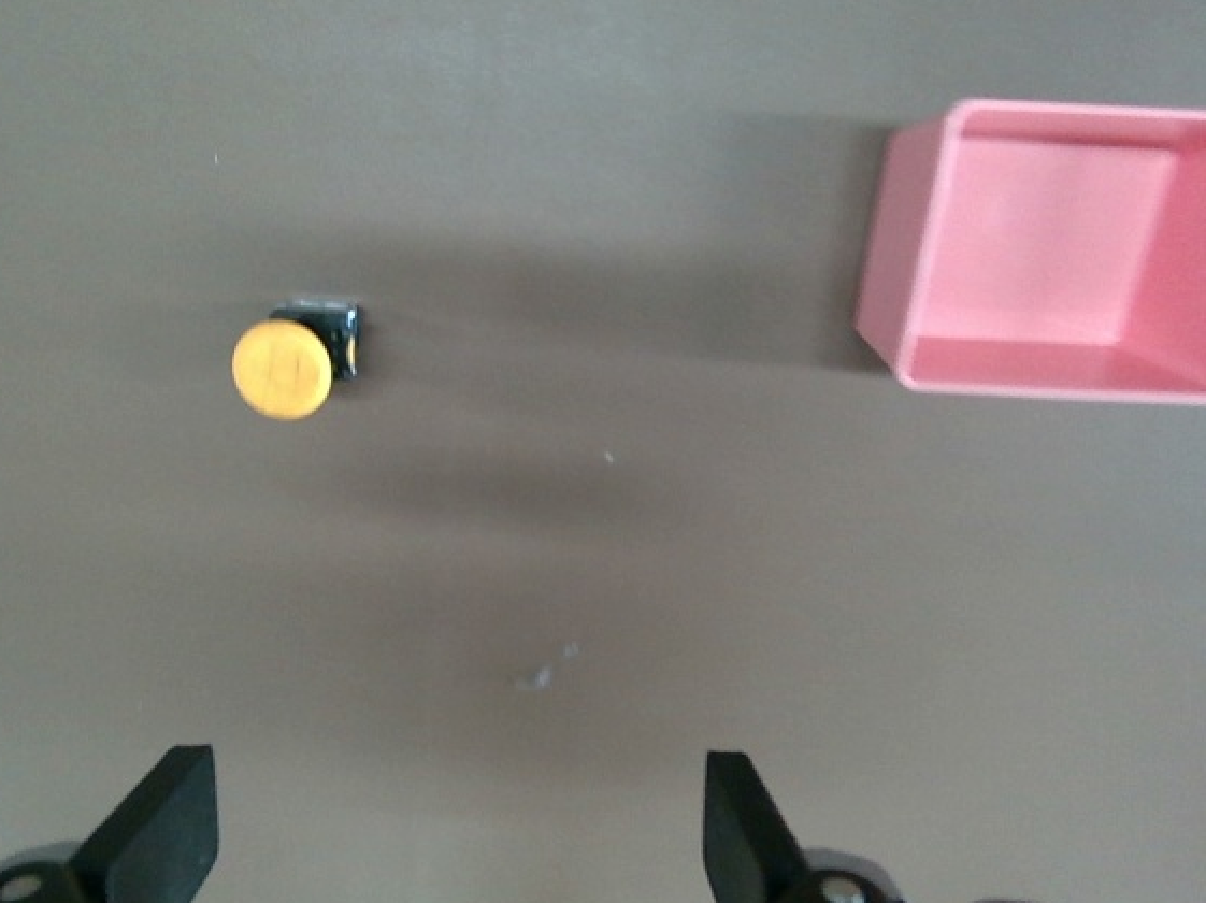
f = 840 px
Prompt: Does a 2 cm opening suffice to grasp the yellow button across its width?
Response: no

Prompt: Say which is more distant from the camera: the yellow button or the pink box. Tell me briefly.
Response: the pink box

